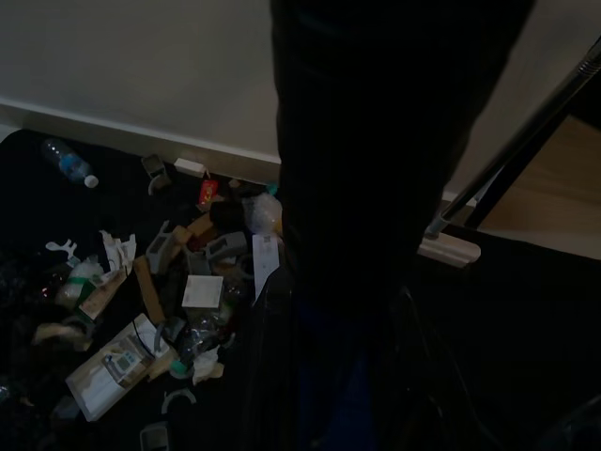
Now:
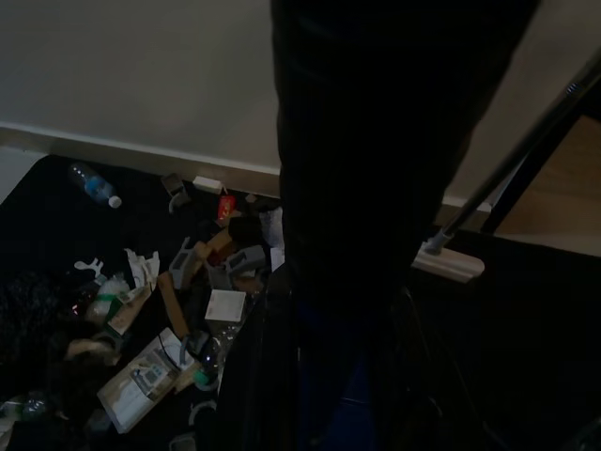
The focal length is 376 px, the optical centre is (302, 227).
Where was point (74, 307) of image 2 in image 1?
[44, 290]
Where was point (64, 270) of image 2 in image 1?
[34, 250]
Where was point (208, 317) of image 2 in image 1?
[185, 303]
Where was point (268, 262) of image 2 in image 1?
[249, 249]
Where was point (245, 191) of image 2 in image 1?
[229, 175]
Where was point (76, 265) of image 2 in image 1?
[48, 246]
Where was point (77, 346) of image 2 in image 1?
[45, 330]
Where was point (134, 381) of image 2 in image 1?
[106, 367]
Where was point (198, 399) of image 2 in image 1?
[172, 388]
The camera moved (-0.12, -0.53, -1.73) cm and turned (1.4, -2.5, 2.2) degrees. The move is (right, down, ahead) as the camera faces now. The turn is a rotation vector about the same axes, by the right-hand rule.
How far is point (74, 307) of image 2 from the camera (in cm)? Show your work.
Match in image 1: (44, 290)
Lens distortion: small
With the camera's turn undone = (44, 290) rotated by (-1.4, 2.5, -2.2) degrees = (69, 307)
Parallax in x = 69 - 74 = -5 px, too small to triangulate
Depth by eye: about 70.2 cm
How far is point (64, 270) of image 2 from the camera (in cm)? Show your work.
Match in image 1: (34, 250)
Lens distortion: small
With the camera's turn undone = (34, 250) rotated by (-1.4, 2.5, -2.2) degrees = (59, 268)
Parallax in x = 59 - 64 = -5 px, too small to triangulate
Depth by eye: about 78.2 cm
